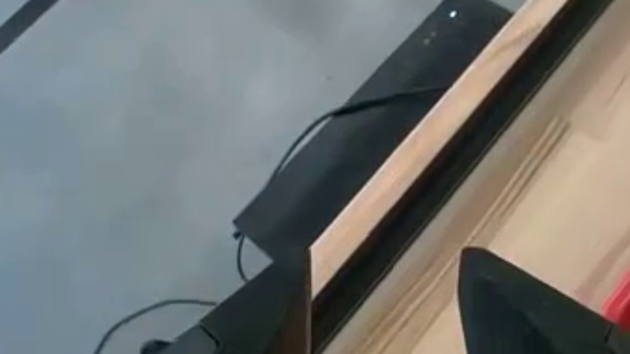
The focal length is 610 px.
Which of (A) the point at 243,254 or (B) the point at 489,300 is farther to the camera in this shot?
(A) the point at 243,254

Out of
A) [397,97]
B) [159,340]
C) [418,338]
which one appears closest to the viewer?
[418,338]

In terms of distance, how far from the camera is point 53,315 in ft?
4.40

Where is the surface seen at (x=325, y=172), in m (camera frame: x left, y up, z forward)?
(-0.014, 0.006, 0.770)

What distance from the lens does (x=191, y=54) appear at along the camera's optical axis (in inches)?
59.76

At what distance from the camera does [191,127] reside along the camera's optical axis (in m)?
1.44

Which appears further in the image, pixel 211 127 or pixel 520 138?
pixel 211 127

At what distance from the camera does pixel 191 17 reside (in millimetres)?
1558

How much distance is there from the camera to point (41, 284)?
54.09 inches

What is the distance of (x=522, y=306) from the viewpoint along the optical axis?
8.0cm

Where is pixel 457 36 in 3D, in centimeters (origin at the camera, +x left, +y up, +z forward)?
(-20.0, 19.7, 83.5)

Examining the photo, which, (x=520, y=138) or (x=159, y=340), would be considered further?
(x=159, y=340)

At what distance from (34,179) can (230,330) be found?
1.55 metres

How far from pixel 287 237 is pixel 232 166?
2.192ft

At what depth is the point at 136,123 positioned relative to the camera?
1.48 metres

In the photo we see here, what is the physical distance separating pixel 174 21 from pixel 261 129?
408 millimetres

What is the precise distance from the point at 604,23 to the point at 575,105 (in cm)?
6.4

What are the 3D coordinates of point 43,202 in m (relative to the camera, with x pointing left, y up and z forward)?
(0.640, -0.059, 1.448)

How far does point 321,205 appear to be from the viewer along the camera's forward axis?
742mm

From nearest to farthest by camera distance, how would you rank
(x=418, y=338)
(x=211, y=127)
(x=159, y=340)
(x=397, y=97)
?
(x=418, y=338) → (x=397, y=97) → (x=159, y=340) → (x=211, y=127)

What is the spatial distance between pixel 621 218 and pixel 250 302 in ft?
1.04

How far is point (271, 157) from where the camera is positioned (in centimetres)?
137.8

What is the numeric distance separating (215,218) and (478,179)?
1.04 metres
